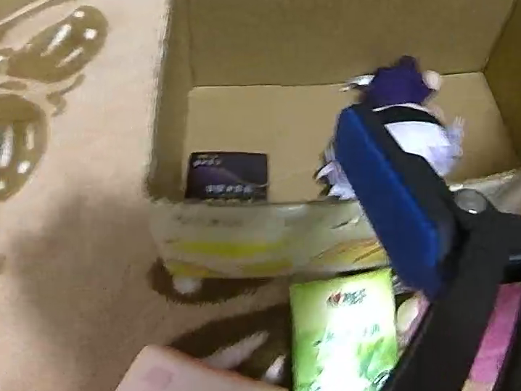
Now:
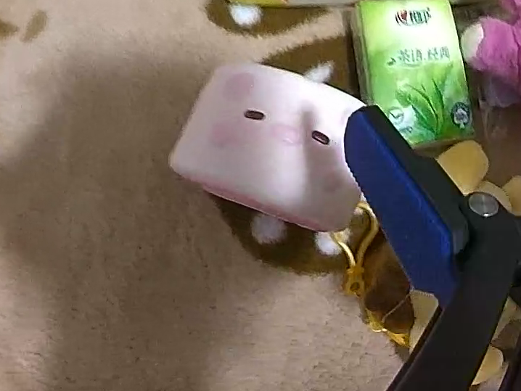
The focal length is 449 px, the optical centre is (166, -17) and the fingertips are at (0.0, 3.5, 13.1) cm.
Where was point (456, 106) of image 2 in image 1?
[380, 376]
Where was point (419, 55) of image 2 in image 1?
[347, 335]
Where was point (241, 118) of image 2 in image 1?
out of view
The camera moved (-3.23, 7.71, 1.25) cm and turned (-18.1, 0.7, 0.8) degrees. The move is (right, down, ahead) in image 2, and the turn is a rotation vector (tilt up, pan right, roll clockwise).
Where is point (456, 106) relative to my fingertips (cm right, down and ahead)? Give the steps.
Same point in image 1: (380, 376)
Lens distortion: too large to triangulate
Estimated depth ≈ 17.0 cm
Right of the camera ≈ 13.4 cm
Down from the camera ≈ 5.7 cm
Offset = (right, down, depth) − fingertips = (13.4, 5.7, 17.0) − (0.0, 3.5, 13.1) = (13.4, 2.2, 3.9) cm
If I closed now, would that point be between the fingertips? no
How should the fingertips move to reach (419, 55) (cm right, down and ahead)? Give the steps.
Same point in image 1: (347, 335)
Lens distortion: too large to triangulate
Estimated depth ≈ 18.4 cm
Right of the camera ≈ 11.8 cm
Down from the camera ≈ 3.4 cm
Offset = (right, down, depth) − fingertips = (11.8, 3.4, 18.4) − (0.0, 3.5, 13.1) = (11.8, -0.1, 5.3) cm
If I closed now, would that point be between the fingertips? no
